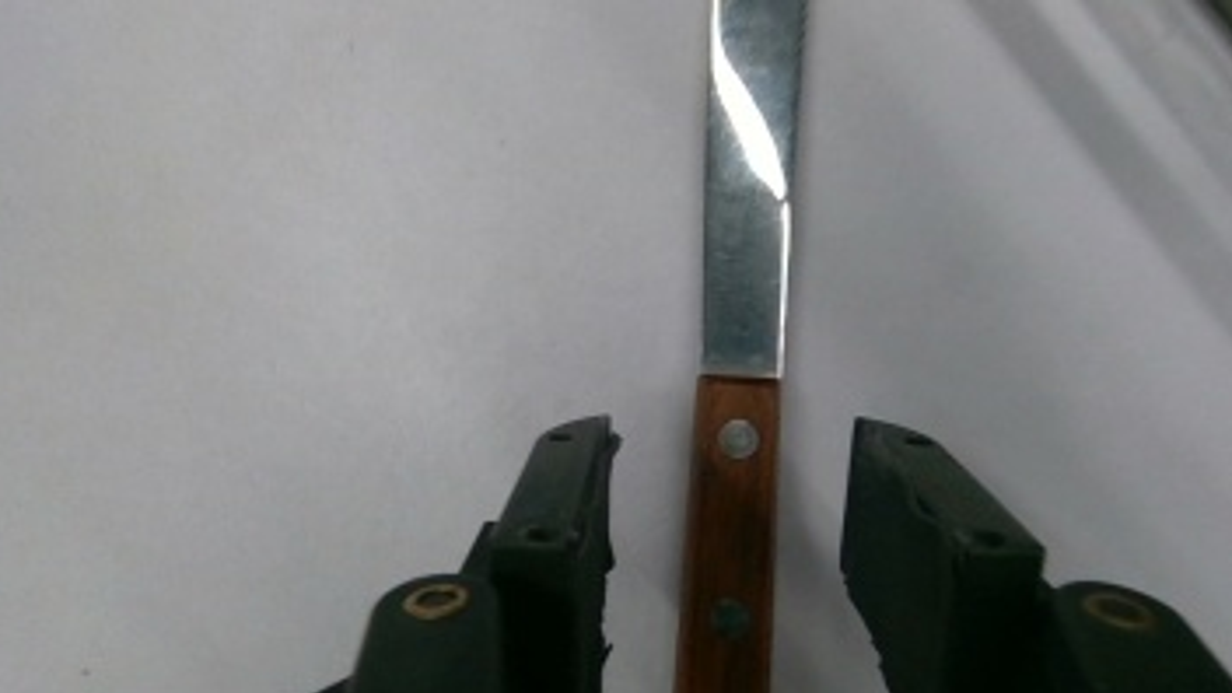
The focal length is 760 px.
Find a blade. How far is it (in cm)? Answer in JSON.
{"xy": [743, 148], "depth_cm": 12.3}
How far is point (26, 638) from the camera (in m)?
0.122
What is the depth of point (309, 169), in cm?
12.3
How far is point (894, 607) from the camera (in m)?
0.081
